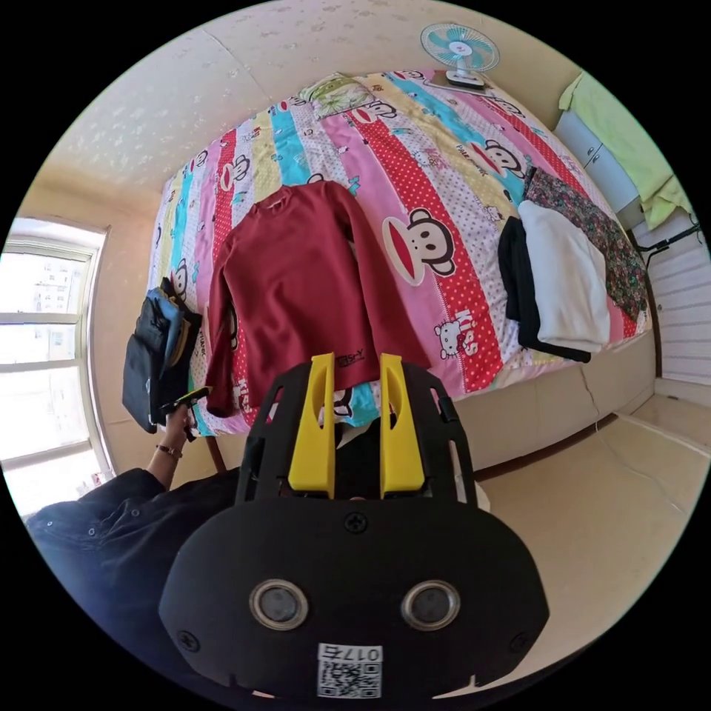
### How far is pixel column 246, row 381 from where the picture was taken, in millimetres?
Around 610 millimetres.

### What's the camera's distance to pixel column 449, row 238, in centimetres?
Around 47.6 centimetres.

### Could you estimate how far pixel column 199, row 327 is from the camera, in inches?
Around 26.4 inches.

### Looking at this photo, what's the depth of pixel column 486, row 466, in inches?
Around 43.3 inches.

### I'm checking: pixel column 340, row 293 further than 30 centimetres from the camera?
Yes.

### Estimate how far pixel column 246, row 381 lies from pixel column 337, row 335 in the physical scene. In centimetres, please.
Around 33.5 centimetres.

